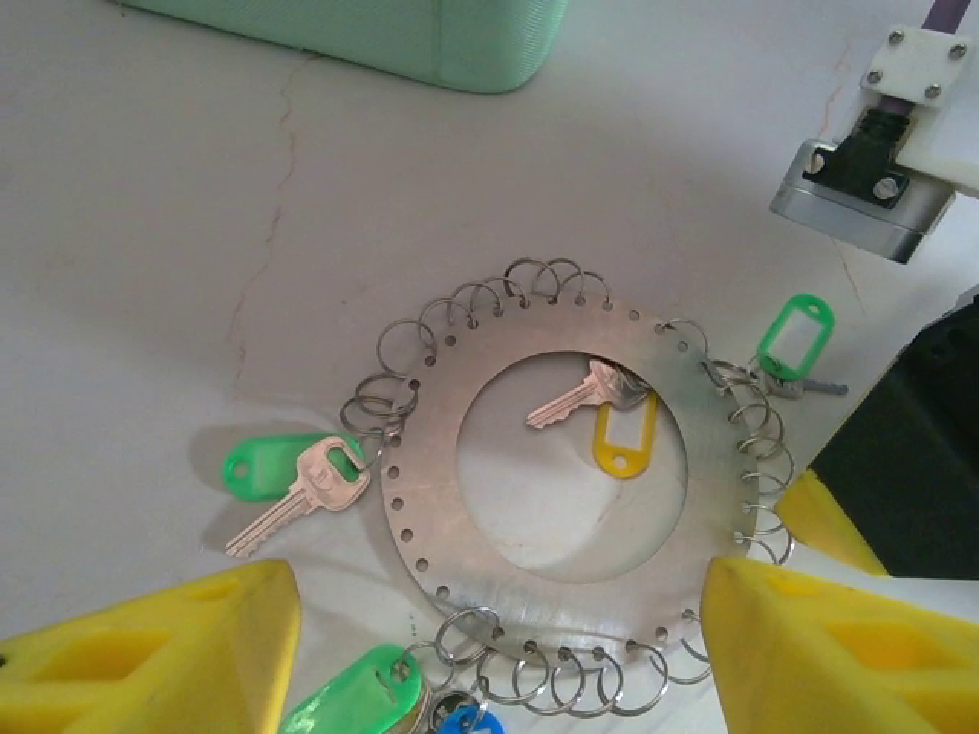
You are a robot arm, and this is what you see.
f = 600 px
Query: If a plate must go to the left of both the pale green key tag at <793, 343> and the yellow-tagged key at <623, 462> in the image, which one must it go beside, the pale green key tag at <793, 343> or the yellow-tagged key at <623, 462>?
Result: the yellow-tagged key
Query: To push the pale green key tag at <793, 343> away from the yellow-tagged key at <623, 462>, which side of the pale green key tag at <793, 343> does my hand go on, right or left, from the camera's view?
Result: left
